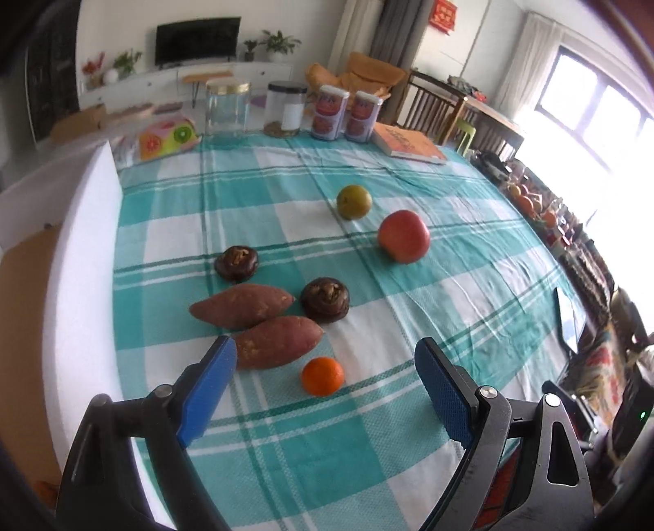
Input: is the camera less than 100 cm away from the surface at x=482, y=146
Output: no
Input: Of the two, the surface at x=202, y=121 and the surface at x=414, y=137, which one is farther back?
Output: the surface at x=414, y=137
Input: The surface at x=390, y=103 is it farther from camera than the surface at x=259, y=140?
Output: yes
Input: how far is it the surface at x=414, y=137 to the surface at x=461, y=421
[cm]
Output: 71.6 cm
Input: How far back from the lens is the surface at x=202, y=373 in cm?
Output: 8.1 cm
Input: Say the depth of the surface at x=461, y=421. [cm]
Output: 6.4 cm
